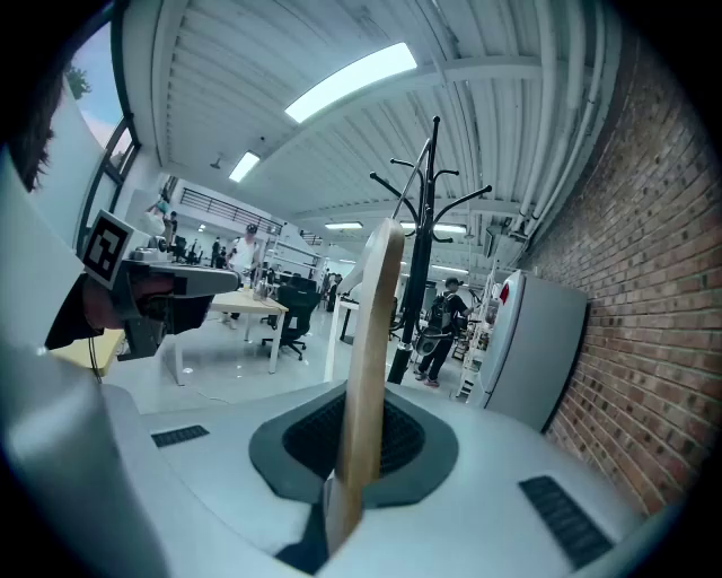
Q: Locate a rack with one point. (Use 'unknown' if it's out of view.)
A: (420, 261)
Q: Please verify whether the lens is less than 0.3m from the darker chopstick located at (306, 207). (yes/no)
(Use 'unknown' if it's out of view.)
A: unknown
